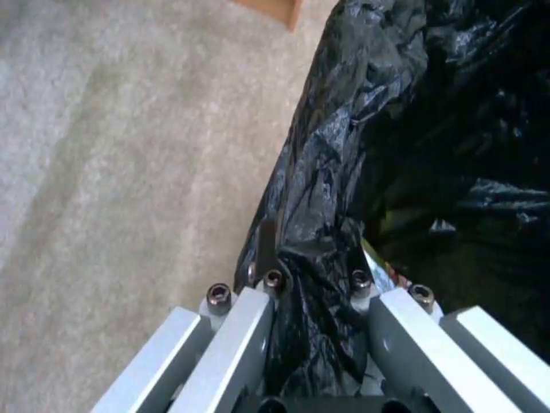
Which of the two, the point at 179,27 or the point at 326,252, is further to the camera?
the point at 179,27

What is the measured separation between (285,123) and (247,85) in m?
0.09

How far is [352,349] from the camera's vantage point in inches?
3.57

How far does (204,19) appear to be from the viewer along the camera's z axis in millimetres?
547

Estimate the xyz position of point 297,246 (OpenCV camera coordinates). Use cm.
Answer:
(0.7, 1.0, 10.1)

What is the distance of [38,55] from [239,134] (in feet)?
1.05

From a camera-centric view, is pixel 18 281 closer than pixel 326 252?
No

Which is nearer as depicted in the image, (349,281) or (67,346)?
(349,281)

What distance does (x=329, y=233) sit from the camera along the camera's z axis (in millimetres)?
104

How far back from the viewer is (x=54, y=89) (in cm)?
42.1

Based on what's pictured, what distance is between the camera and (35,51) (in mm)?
431

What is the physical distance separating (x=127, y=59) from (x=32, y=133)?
163 millimetres

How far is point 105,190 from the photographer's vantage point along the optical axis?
0.40 m

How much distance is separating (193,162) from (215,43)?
0.20 meters

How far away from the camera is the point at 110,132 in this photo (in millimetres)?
425

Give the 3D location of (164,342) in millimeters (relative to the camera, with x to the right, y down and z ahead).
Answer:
(-32, 28, 79)

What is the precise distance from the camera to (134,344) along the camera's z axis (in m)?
0.35
